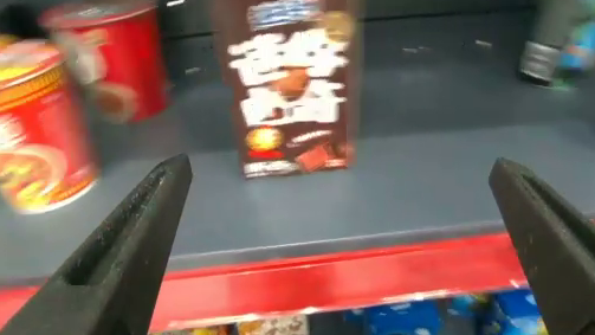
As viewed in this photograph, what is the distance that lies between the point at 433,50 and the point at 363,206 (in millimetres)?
299

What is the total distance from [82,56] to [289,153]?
214 millimetres

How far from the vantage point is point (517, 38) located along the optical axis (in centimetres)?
49.1

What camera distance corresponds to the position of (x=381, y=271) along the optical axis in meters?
0.26

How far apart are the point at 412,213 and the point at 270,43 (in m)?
0.15

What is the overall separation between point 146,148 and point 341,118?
190 mm

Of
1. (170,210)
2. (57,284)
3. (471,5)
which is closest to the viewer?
(57,284)

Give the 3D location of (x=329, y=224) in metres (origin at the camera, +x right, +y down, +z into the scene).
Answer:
(0.024, 0.040, 0.273)

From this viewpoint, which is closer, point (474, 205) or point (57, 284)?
point (57, 284)

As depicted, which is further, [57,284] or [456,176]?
[456,176]

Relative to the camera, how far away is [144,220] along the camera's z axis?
93 millimetres

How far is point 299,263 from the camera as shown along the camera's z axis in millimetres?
255

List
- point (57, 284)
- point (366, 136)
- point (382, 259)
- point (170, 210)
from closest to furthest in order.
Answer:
point (57, 284) → point (170, 210) → point (382, 259) → point (366, 136)

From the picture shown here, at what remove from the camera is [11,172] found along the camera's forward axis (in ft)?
0.91

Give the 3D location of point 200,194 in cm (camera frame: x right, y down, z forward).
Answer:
(-7.5, 2.2, 30.9)

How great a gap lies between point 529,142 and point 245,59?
10.31 inches

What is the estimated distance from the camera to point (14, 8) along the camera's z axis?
1.396 feet

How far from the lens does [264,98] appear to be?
274mm

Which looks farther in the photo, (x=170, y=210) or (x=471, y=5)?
(x=471, y=5)

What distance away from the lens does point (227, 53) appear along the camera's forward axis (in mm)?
253

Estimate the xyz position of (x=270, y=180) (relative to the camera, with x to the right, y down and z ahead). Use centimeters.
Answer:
(-2.1, 1.1, 31.7)

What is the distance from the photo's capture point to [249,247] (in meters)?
0.26

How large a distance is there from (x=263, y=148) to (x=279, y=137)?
0.052ft
